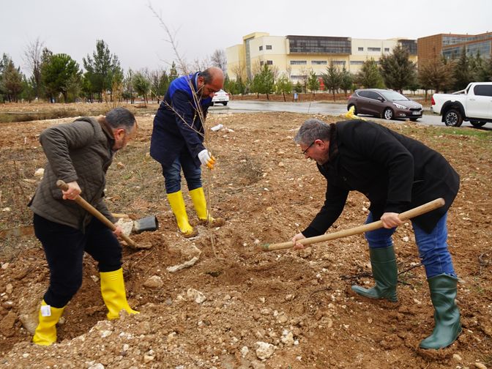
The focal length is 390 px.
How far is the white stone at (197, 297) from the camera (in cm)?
301.2
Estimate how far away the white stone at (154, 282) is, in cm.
330.7
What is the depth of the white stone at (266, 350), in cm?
241.8
